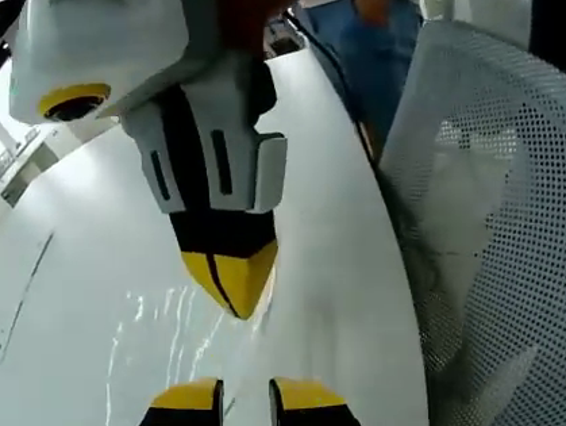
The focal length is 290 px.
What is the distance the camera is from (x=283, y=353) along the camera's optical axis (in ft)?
0.623

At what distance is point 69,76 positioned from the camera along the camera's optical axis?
60 mm

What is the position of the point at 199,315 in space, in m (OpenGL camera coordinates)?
(-0.072, -0.089, -0.232)

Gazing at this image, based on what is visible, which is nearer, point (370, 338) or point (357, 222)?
point (370, 338)

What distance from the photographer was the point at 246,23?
3.90 inches

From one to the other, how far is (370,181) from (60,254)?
1.640 feet

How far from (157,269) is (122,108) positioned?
0.212 m

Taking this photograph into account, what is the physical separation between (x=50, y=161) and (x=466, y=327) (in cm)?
364.3

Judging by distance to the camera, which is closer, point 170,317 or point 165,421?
point 165,421

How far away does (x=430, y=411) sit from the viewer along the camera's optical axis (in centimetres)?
14.0

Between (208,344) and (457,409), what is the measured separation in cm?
19.9

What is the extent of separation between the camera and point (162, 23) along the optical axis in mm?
67

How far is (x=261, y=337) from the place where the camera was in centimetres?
20.3

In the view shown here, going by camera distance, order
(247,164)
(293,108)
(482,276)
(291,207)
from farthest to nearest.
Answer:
(293,108) → (291,207) → (482,276) → (247,164)

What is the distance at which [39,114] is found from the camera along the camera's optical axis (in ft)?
0.228

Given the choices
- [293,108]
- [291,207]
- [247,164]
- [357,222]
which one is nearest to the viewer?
[247,164]

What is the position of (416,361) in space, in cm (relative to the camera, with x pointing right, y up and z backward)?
(9.2, -9.3, -15.7)

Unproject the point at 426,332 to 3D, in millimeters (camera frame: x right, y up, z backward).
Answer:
(109, -83, -182)

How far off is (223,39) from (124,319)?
276 millimetres

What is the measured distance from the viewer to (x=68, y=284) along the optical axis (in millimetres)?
325

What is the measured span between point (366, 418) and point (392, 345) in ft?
0.171

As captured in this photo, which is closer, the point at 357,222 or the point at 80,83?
the point at 80,83

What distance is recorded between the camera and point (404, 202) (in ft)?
0.829
